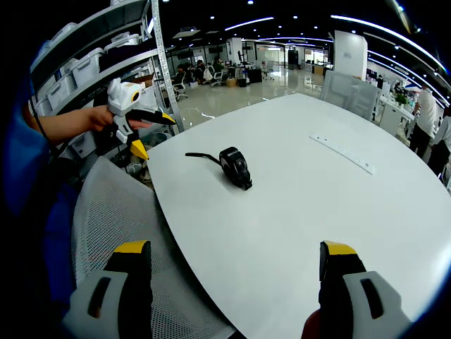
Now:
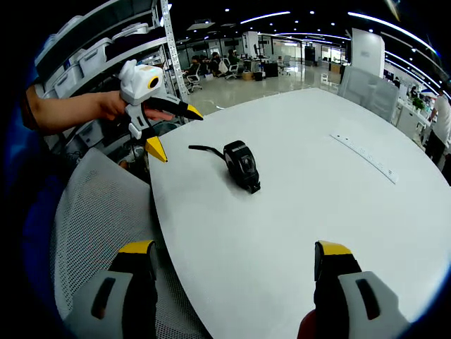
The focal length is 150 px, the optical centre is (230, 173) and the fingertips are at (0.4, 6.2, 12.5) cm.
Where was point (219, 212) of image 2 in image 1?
[216, 210]
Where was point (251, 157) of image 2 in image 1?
[243, 159]
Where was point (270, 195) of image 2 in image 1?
[263, 193]
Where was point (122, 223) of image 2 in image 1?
[134, 222]
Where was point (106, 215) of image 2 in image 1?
[119, 215]
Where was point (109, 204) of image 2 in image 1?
[121, 206]
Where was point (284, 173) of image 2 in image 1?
[271, 172]
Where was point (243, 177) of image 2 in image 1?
[237, 177]
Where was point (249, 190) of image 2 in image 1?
[243, 188]
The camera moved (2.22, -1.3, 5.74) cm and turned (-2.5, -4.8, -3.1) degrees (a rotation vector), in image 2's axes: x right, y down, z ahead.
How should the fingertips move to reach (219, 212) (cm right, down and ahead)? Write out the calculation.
Same point in image 1: (216, 210)
Lens distortion: small
Without the rotation = (216, 210) rotated by (2.5, 4.8, 3.1) degrees = (227, 203)
Shift in y = 203 - 212 = -9 px, too small to triangulate
Depth by eye ≈ 29.5 cm
Right of the camera ≈ -2.3 cm
Down from the camera ≈ 7.8 cm
From the fingertips = (right, down, depth) - fingertips = (-2.3, 7.8, 29.5) - (0.4, 6.2, 12.5) = (-2.7, 1.6, 17.0) cm
Between the fingers? no
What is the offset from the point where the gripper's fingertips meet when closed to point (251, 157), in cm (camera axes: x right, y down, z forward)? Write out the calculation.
Same point in image 1: (243, 159)
Lens distortion: small
Without the rotation = (243, 159) rotated by (2.5, 4.8, 3.1) degrees = (257, 153)
Shift in x = 257 - 251 = 6 px, too small to triangulate
Depth by eye ≈ 30.0 cm
Right of the camera = (x - centre x) · depth / focal length = (251 - 230) · 30.0 / 150 = 4.2 cm
Down from the camera = (y - centre y) · depth / focal length = (157 - 173) · 30.0 / 150 = -3.2 cm
From the fingertips = (right, down, depth) - fingertips = (4.2, -3.2, 30.0) - (0.4, 6.2, 12.5) = (3.8, -9.4, 17.5) cm
Between the fingers? no
